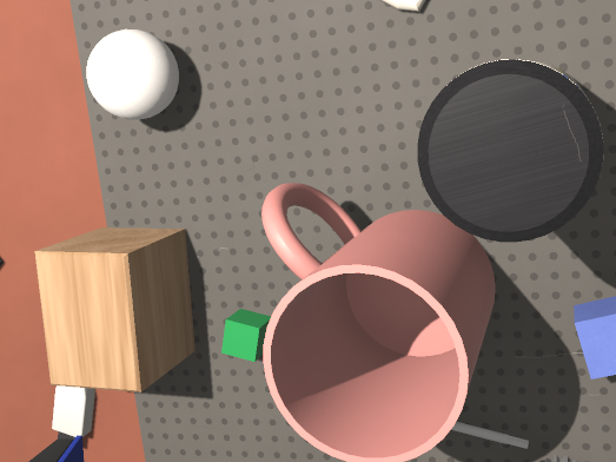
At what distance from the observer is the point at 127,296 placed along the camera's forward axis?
1.167 feet

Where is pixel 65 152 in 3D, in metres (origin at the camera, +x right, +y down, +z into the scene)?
(-0.130, -0.042, 0.419)

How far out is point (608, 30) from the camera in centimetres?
32.1

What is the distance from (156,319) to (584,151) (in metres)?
0.236

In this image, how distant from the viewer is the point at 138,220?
413mm

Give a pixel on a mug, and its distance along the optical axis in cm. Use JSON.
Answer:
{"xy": [373, 330], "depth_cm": 37.9}

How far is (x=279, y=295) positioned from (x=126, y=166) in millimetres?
106

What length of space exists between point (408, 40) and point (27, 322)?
0.884 feet

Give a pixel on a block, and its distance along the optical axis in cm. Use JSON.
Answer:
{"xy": [610, 336], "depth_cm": 32.2}

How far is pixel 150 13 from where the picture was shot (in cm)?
38.7

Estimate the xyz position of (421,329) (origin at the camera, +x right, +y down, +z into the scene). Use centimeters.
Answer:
(5.5, 4.8, 37.1)

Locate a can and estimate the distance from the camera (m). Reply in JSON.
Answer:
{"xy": [510, 150], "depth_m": 0.214}

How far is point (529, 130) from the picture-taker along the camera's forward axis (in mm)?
211

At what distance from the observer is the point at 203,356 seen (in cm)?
41.8

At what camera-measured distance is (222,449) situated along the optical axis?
0.426m

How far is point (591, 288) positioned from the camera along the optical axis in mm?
345
